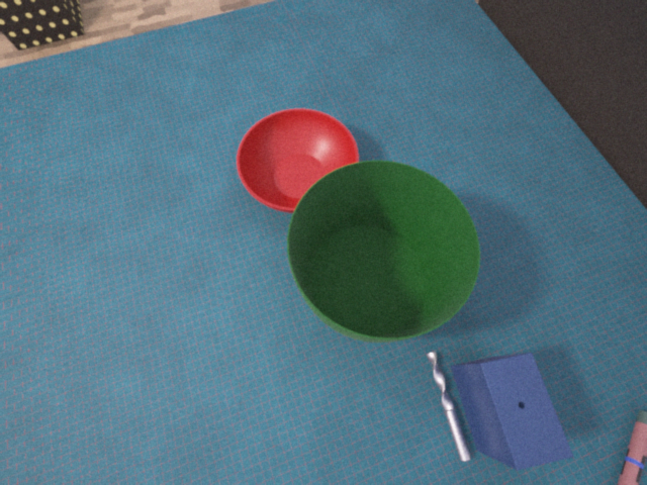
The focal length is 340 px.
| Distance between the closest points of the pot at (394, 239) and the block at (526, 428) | 49 mm |
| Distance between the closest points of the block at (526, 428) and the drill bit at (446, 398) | 10 mm |
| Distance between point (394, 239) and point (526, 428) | 218 mm |
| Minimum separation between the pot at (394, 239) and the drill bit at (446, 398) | 35 mm |
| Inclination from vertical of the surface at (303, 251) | 9 degrees |
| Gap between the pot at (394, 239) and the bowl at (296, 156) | 14 mm |
